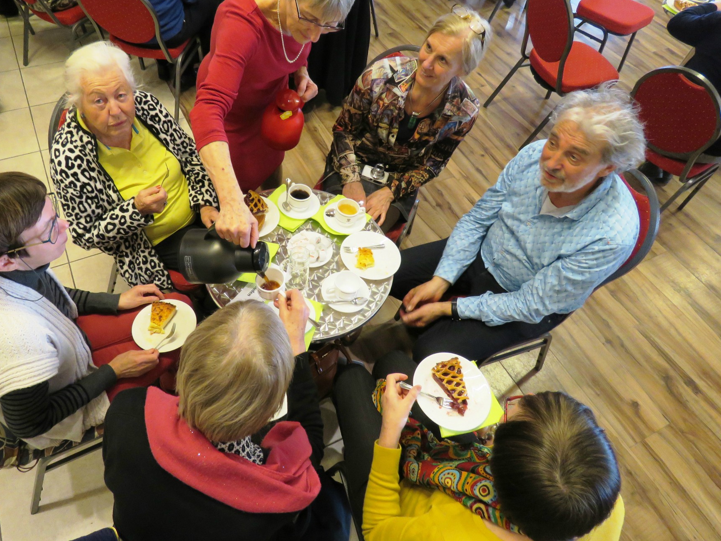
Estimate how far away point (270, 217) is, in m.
1.843
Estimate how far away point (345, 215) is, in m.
1.875
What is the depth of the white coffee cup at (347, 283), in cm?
165.6
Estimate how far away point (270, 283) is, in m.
1.611
